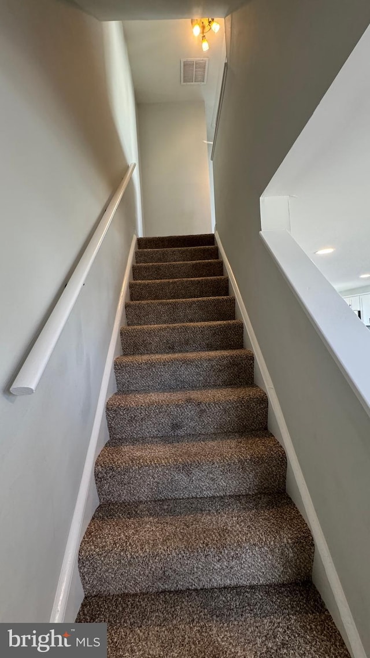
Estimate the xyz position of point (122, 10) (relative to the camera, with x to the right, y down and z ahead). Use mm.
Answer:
(-338, -1717, 1697)

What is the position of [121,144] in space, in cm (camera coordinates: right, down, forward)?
(-52, -151, 258)

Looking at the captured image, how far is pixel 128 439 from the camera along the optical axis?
1454 mm

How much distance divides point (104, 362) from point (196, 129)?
393 cm

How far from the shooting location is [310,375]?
3.44 feet

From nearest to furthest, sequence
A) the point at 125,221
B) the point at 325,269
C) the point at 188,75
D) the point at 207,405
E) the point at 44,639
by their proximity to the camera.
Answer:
the point at 44,639 < the point at 207,405 < the point at 125,221 < the point at 325,269 < the point at 188,75

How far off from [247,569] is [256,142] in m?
1.65

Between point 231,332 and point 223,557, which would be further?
point 231,332

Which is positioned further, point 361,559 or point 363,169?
point 363,169

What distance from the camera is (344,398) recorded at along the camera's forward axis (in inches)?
33.5

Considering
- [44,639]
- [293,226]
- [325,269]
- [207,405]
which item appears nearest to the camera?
[44,639]

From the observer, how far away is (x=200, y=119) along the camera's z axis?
4211mm

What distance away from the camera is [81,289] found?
3.96 feet

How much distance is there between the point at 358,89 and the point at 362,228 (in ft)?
3.94

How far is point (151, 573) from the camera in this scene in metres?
1.01

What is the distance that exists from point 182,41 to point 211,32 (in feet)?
1.02

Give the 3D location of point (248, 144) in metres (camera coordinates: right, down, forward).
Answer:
(0.31, -0.90, 1.53)

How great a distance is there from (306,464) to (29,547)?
88 centimetres

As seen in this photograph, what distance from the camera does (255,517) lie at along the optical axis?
1.11 meters

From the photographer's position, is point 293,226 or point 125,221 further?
point 125,221

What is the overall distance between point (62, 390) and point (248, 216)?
1.24 m

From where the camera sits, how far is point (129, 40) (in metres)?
3.23

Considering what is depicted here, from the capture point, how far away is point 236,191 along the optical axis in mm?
1910
